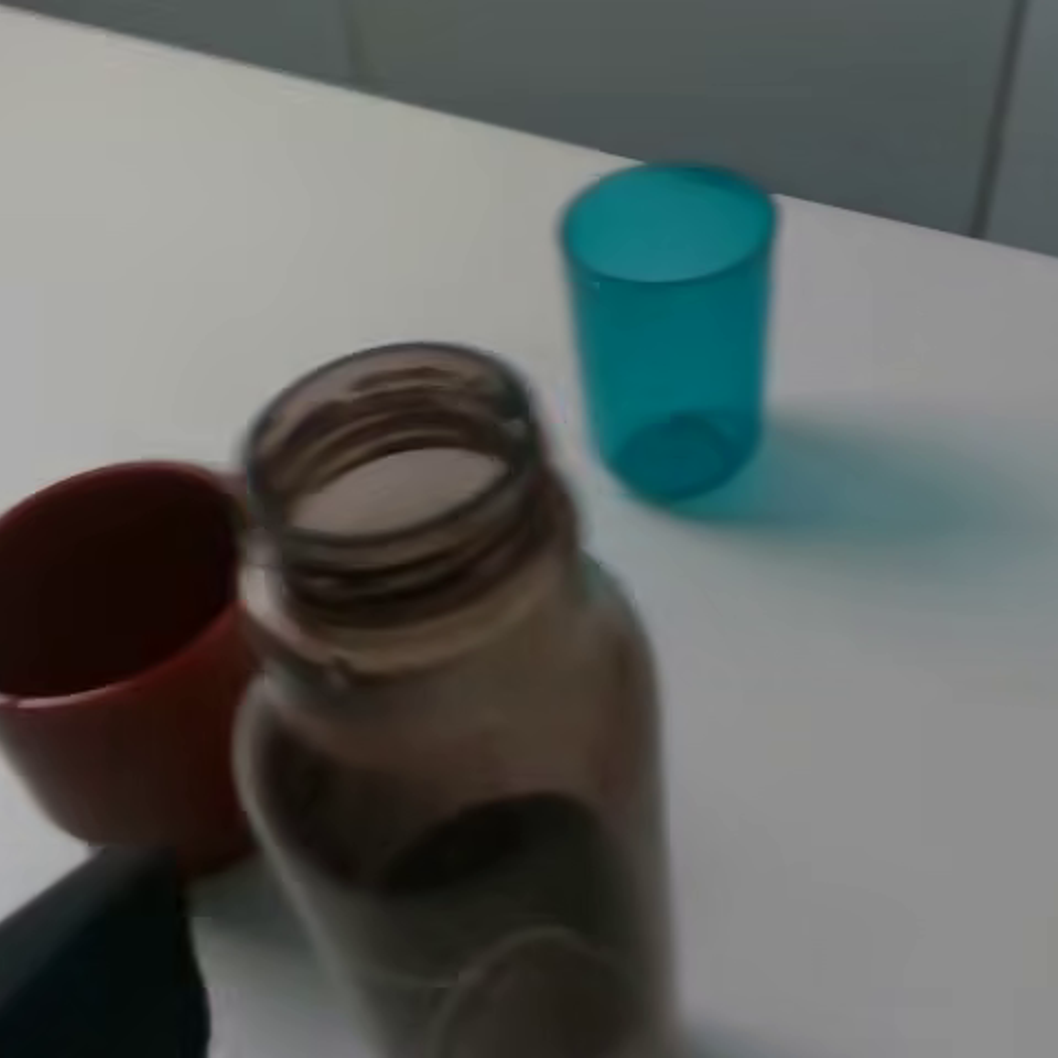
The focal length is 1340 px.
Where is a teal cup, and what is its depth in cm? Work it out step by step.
Location: (671, 329)
Edge pixels: (649, 500), (672, 166)
Size in pixels = sqrt((672 - 649)^2 + (500 - 166)^2) = 335 px
Real size ≈ 10.8 cm
Distance = focal length * real size / size in pixels = 1340 * 10.8 / 335 = 43.2 cm
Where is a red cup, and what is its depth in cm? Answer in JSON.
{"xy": [95, 649], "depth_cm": 36.3}
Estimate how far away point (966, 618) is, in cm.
41.5
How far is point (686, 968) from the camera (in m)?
0.343
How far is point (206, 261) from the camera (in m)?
0.553
